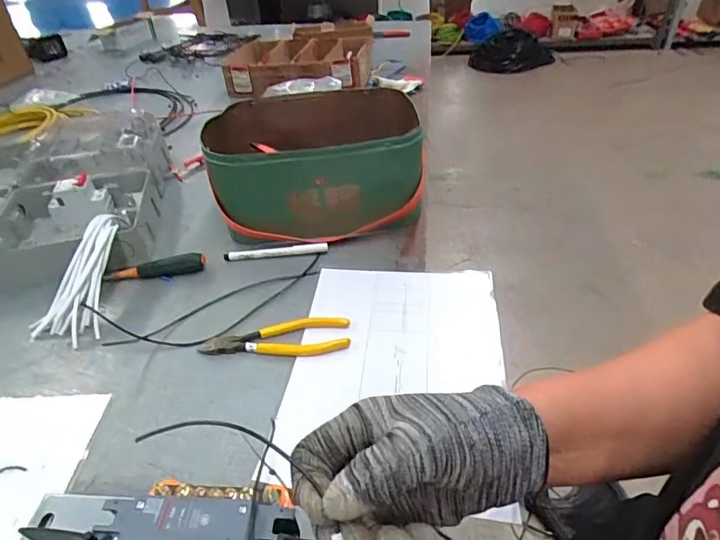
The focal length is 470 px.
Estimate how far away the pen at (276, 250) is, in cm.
63.8
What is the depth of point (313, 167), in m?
0.646
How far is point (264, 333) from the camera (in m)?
0.513
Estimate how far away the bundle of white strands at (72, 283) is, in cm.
58.6
